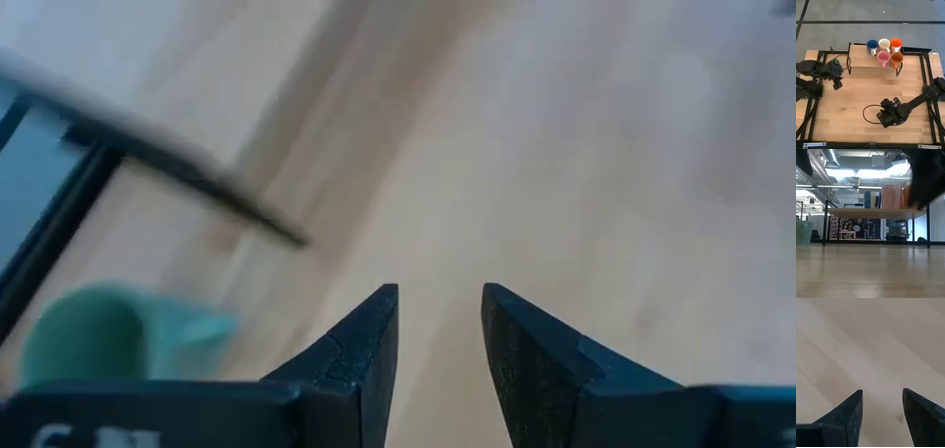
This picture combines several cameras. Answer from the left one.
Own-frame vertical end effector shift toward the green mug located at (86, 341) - Down
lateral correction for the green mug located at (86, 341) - Left by 24.0 centimetres
